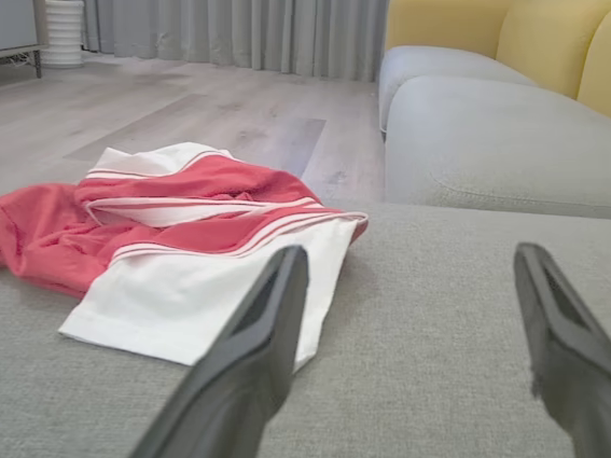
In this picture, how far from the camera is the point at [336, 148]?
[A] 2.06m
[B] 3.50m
[A]
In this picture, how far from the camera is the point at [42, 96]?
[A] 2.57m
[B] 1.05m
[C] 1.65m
[A]
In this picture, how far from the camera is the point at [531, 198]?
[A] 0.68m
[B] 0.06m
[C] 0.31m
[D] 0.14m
[A]
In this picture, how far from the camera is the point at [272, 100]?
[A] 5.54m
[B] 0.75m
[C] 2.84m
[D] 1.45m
[C]
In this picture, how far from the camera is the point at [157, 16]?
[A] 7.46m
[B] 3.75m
[B]
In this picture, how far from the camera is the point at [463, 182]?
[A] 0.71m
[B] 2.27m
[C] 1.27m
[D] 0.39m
[A]
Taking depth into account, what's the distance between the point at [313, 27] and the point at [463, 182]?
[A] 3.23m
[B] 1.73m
[A]
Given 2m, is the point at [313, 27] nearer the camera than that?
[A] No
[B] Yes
[A]
